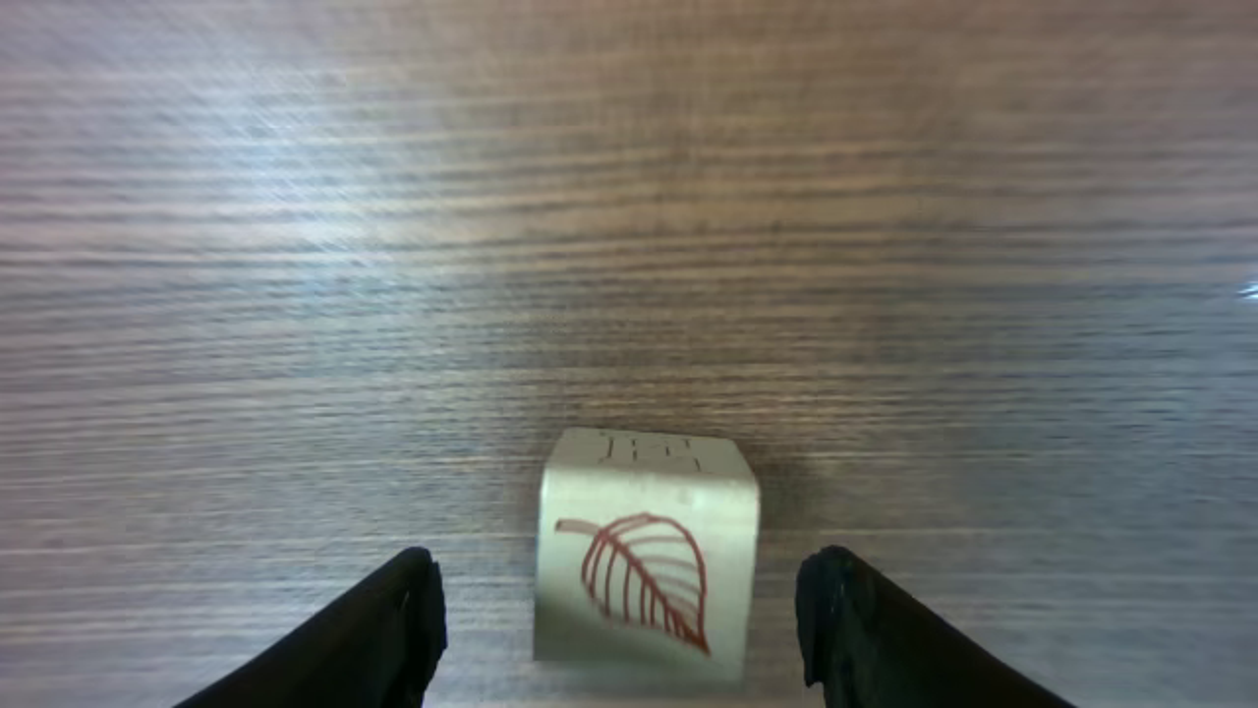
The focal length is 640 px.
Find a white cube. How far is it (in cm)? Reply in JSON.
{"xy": [649, 528], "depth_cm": 8.8}
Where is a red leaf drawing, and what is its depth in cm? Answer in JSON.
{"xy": [649, 589], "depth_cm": 8.9}
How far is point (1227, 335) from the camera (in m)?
0.112
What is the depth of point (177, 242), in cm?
11.8
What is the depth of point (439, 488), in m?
0.121
